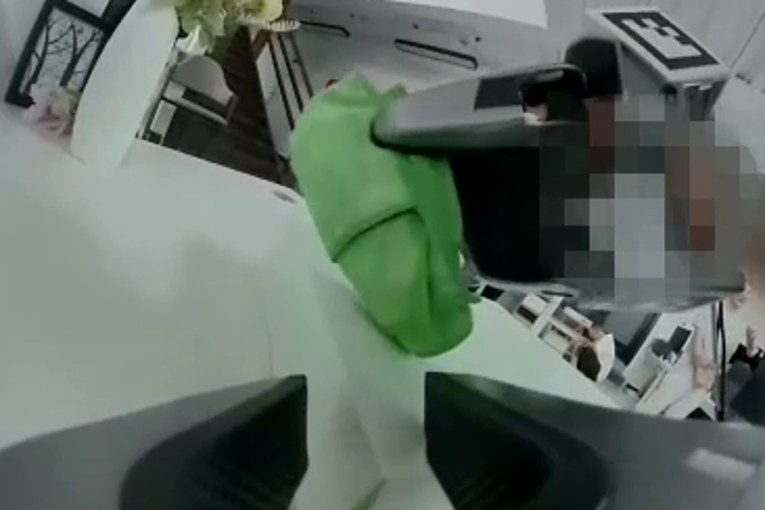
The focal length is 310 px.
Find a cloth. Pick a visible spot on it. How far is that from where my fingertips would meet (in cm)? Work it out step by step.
Where the fingertips would meet: pixel (389, 369), depth: about 11.0 cm
Cloth: pixel (383, 210), depth: about 15.6 cm
Ahead = object depth - fingertip depth = 15.6 - 11.0 = 4.6 cm
Right of the fingertips: about 0.0 cm
Down from the fingertips: about -6.1 cm
Distance = sqrt(ahead^2 + right^2 + down^2) = sqrt(4.6^2 + 0.0^2 + (-6.1)^2) = 7.6 cm
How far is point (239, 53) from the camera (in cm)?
361.6
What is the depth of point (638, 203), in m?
0.100
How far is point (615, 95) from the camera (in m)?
0.111
